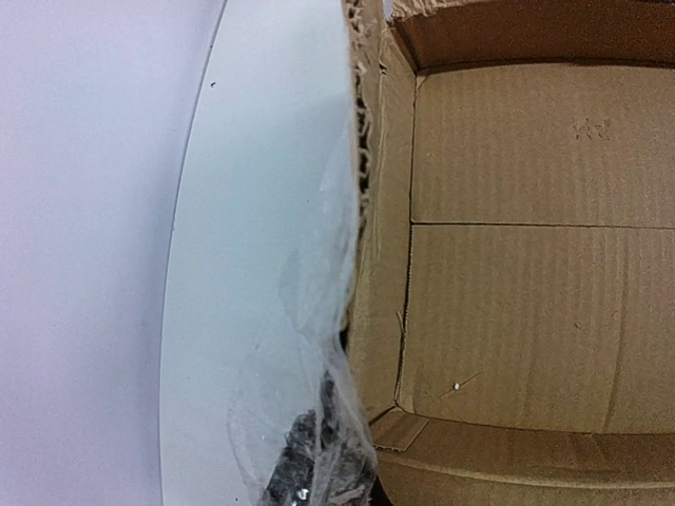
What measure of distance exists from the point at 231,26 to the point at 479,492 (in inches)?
19.99

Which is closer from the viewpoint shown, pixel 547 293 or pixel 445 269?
pixel 547 293

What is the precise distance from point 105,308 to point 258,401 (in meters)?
0.185

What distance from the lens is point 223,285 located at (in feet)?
1.039

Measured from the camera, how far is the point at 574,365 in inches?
6.43

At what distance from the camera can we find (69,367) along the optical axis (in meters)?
0.272

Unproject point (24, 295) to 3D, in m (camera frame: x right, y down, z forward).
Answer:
(-0.268, 0.044, 0.238)

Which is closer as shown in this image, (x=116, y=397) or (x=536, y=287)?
(x=536, y=287)

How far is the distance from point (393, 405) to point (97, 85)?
39.6 cm

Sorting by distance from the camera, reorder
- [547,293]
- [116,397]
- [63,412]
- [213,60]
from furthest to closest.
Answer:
1. [213,60]
2. [116,397]
3. [63,412]
4. [547,293]

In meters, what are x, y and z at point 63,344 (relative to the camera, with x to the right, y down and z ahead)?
(-0.250, 0.093, 0.270)

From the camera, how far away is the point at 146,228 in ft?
1.184

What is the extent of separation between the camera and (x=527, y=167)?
0.192 meters

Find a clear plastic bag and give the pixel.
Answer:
(307, 349)

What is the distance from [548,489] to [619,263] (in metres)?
0.128

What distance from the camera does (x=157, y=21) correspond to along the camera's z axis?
34.7cm

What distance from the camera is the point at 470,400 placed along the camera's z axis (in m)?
0.191

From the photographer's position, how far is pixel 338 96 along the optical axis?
0.943 feet
